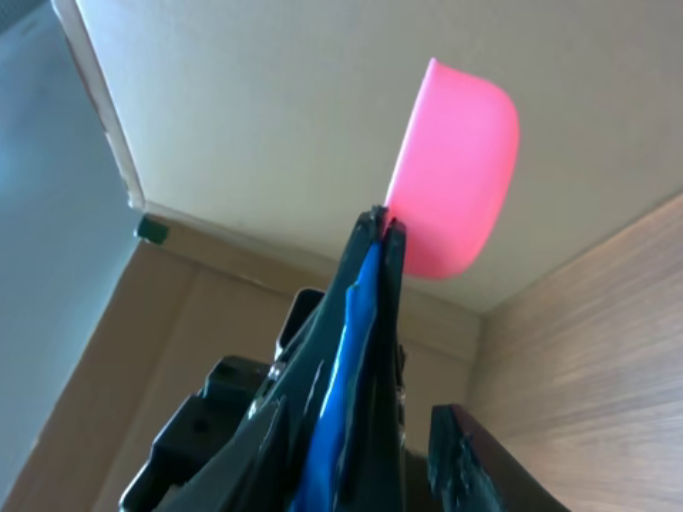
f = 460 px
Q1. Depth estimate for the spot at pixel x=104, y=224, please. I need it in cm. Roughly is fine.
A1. 229 cm

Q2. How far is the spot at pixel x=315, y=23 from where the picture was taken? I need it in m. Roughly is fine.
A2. 0.48 m

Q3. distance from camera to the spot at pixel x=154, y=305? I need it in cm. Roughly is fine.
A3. 97 cm

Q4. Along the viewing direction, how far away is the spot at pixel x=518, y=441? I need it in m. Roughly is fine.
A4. 0.70 m

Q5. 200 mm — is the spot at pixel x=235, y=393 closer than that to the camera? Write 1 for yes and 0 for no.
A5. 1

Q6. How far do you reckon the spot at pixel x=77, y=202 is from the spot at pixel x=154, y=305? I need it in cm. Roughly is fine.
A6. 166 cm

